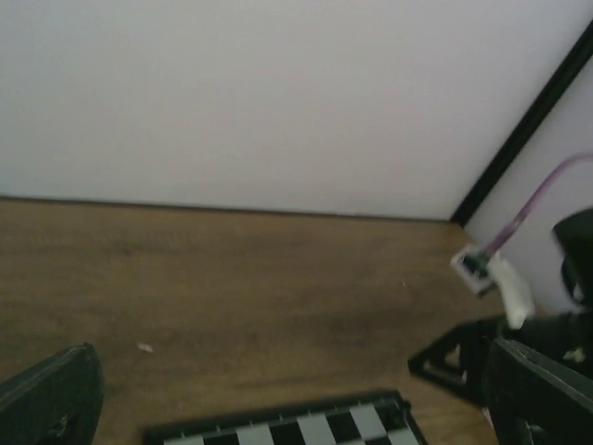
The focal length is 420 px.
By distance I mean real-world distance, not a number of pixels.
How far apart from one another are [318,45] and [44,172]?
1.358ft

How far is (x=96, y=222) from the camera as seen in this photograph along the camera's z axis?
539 millimetres

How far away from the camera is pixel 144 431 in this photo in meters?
0.359

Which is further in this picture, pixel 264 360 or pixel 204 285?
pixel 204 285

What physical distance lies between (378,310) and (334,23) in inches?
16.26

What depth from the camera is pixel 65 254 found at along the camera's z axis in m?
0.478

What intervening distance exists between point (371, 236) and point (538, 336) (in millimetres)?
469

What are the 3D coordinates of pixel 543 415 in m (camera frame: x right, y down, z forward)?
(0.044, 0.035, 0.074)

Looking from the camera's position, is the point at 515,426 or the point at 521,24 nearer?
the point at 515,426

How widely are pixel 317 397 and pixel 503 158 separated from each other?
707 mm

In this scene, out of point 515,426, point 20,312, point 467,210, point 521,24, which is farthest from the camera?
point 467,210

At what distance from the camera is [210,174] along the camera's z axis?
65.3cm

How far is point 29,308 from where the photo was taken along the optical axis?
0.409m

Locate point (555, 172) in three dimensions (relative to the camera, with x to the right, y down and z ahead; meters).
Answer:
(0.517, -0.099, 0.826)

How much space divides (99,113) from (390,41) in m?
0.432

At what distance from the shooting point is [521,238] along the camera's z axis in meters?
0.885

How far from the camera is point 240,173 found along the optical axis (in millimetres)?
676

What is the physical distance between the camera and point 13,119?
48.7 centimetres

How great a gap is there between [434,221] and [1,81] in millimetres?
852

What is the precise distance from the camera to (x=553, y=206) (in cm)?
83.2

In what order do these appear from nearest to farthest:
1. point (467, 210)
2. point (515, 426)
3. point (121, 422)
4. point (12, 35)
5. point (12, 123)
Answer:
1. point (515, 426)
2. point (121, 422)
3. point (12, 35)
4. point (12, 123)
5. point (467, 210)

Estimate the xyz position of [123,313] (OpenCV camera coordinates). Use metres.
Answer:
(-0.188, 0.098, 0.445)

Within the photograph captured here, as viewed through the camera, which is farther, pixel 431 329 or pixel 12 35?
pixel 431 329
